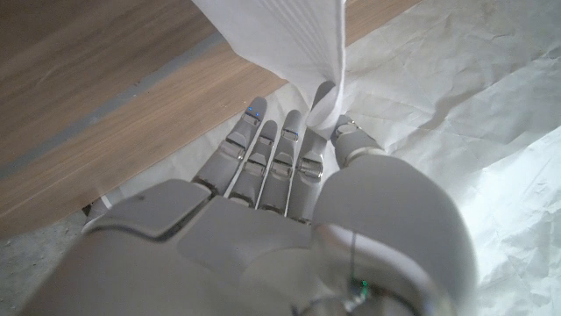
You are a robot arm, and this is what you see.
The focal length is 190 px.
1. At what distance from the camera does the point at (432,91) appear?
It's 43.8 centimetres away.
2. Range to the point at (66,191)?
I'd estimate 35.0 centimetres.
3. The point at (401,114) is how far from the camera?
It's roughly 44.2 centimetres from the lens.
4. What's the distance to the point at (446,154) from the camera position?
Estimated at 41.3 centimetres.
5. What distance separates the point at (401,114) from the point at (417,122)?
Estimated: 3.6 centimetres.
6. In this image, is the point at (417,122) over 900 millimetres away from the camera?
no
